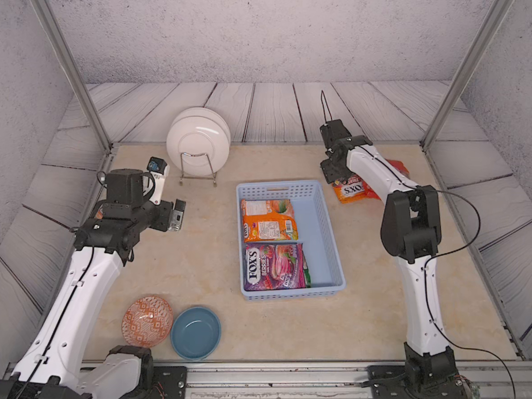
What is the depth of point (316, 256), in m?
0.943
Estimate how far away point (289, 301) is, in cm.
86.4
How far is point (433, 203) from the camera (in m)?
0.627
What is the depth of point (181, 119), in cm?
103.8
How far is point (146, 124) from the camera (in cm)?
120.6
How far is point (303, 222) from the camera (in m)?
1.015
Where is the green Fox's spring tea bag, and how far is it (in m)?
(306, 273), 0.882 m
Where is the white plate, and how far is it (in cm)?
(198, 139), 103.2 cm
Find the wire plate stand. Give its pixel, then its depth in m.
(214, 178), 1.104 m
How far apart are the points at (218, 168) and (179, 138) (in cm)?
15.4
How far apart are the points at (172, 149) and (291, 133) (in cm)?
43.7
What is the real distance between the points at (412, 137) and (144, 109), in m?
0.980
